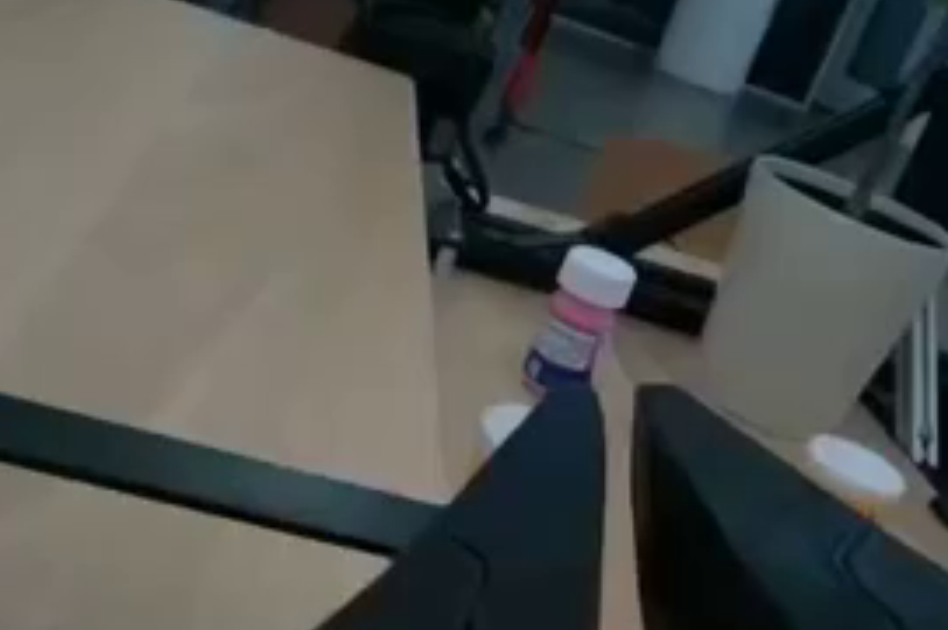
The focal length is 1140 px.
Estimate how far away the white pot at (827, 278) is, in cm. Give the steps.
Actual size ≈ 10.8 cm
Opposite edges: (724, 264), (890, 347)
Size in pixels = √((890 - 724)² + (347 - 264)²) = 186 px
Distance from the camera = focal length · actual size / size in pixels = 1140 · 10.8 / 186 = 66.2 cm
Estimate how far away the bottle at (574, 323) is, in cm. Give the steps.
Actual size ≈ 8.2 cm
Opposite edges: (543, 389), (609, 253)
Size in pixels = √((609 - 543)² + (389 - 253)²) = 151 px
Distance from the camera = focal length · actual size / size in pixels = 1140 · 8.2 / 151 = 61.9 cm
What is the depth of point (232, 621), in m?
0.149
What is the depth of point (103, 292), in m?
0.220
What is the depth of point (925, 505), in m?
0.662
